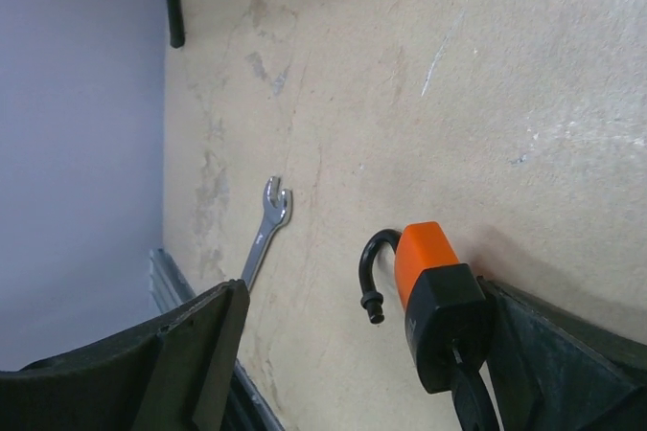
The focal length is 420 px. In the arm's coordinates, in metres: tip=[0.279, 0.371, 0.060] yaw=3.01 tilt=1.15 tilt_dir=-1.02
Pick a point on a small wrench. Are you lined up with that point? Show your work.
Small wrench: pixel (278, 203)
Going straight down, the gripper lands at: (396, 275)
Error right in the picture ≈ -0.152 m
Error up in the picture ≈ 0.024 m
Picture right, in the arm's axes = (cos(yaw), sin(yaw)) = (cos(3.01), sin(3.01)) = (-0.991, 0.131)
Picture up, in the arm's axes = (-sin(yaw), cos(yaw)) = (-0.131, -0.991)
Move = error right * picture right + error up * picture up = -0.152 * (-0.991, 0.131) + 0.024 * (-0.131, -0.991) = (0.147, -0.044) m
Goal = tip + move = (0.279, 0.371) + (0.147, -0.044) = (0.426, 0.327) m
Distance to move = sqrt(0.147^2 + (-0.044)^2) = 0.153 m
Lined up (within 0.02 m)? 0.153 >= 0.02, so no
